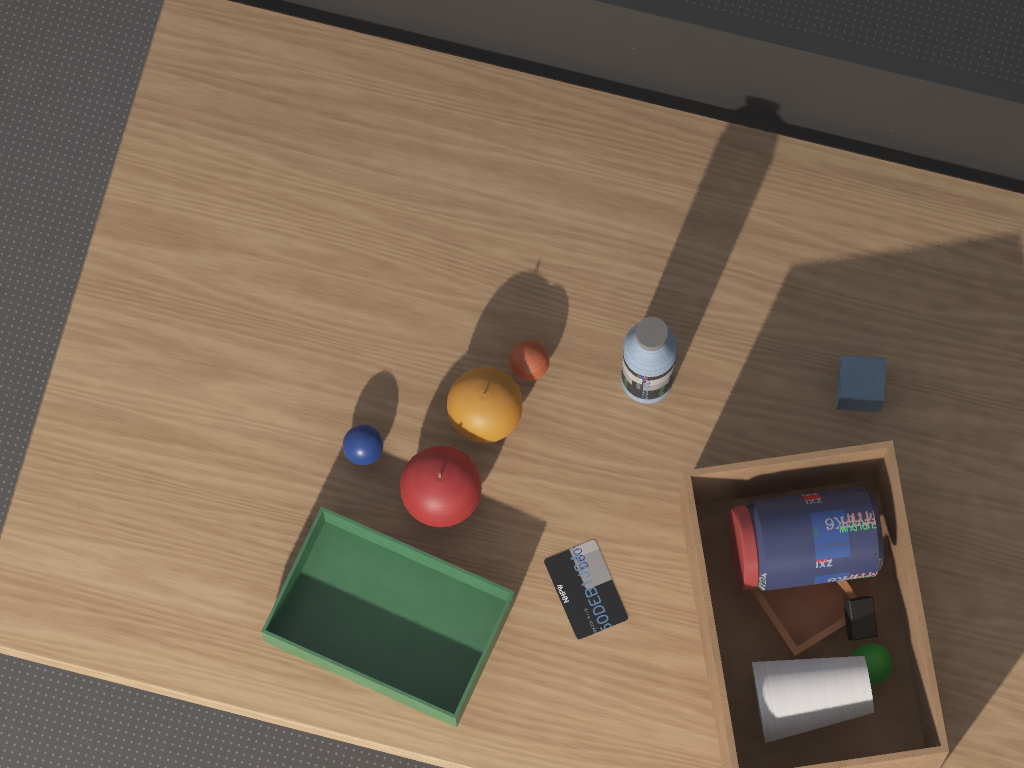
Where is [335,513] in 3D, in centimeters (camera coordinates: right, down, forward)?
(-16.9, 12.4, 366.0)

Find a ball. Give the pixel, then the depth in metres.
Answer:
(529, 360), 3.707 metres

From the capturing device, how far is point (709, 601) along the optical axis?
11.673 feet

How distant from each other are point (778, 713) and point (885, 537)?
234 mm

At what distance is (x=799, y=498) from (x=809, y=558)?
0.061 metres

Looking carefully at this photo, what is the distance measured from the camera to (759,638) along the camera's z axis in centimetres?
366.7

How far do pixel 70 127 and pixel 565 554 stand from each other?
1.312m

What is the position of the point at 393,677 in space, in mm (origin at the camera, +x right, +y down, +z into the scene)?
(-113, 281, 3659)

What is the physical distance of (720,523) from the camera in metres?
3.699

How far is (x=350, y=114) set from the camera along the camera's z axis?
382.0cm

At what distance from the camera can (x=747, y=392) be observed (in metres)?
3.738

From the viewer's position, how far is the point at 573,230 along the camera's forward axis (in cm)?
378.5

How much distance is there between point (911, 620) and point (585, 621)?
1.032 ft

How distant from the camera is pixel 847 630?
363.4 cm

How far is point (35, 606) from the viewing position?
12.086 ft
